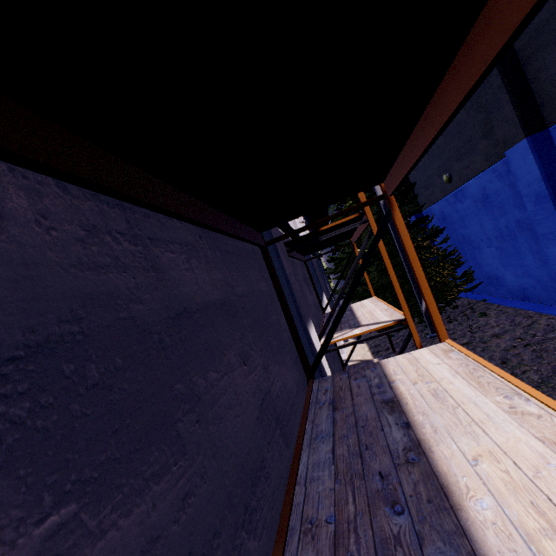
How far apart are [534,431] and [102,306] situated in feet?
8.00

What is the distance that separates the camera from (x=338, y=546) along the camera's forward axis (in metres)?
1.40

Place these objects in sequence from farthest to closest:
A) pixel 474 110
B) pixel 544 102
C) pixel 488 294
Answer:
pixel 488 294
pixel 474 110
pixel 544 102

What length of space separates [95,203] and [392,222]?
10.8 meters

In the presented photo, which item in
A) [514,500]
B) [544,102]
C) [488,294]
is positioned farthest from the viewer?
[488,294]

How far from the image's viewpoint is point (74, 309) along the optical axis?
0.97m

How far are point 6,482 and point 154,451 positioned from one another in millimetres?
493

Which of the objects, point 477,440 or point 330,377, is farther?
point 330,377

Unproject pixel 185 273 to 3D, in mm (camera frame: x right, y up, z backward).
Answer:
(-598, 31, -1796)

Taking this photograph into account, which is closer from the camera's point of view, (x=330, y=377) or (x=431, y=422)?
(x=431, y=422)

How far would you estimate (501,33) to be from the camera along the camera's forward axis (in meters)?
1.16

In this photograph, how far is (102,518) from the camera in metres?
0.82

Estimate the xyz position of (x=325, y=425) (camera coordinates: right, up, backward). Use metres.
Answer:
(0.44, -1.36, -2.57)

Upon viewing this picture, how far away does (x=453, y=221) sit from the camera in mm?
13453

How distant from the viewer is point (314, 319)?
732cm

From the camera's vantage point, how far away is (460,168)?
11336 millimetres

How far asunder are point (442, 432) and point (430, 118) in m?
2.19

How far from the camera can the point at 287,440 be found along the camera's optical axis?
2473mm

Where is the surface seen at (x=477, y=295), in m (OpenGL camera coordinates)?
(9.68, -0.86, -13.49)

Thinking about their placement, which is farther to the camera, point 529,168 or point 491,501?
point 529,168

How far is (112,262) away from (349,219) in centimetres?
488

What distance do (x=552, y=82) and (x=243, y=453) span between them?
9921 millimetres

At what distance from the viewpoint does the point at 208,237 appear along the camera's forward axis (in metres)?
2.39
